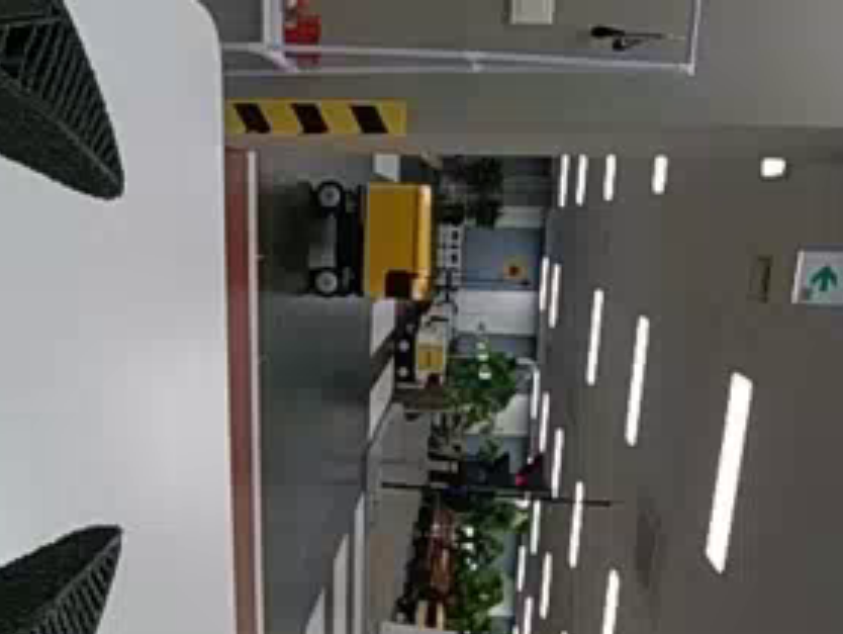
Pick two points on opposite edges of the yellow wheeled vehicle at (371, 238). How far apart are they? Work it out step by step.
Real size ~ 69.4 cm
Edge pixels: (371, 183), (371, 295)
Size in the image = 295 - 183 = 112 px
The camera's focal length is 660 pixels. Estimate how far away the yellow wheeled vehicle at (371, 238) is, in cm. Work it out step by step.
Distance = focal length * real size / size in the image = 660 * 69.4 / 112 = 409.0 cm
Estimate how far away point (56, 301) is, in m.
0.370
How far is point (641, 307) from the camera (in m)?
6.542
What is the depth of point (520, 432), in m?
8.139
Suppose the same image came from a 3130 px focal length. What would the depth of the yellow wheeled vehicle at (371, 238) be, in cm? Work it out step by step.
Distance = focal length * real size / size in the image = 3130 * 69.4 / 112 = 1939.5 cm
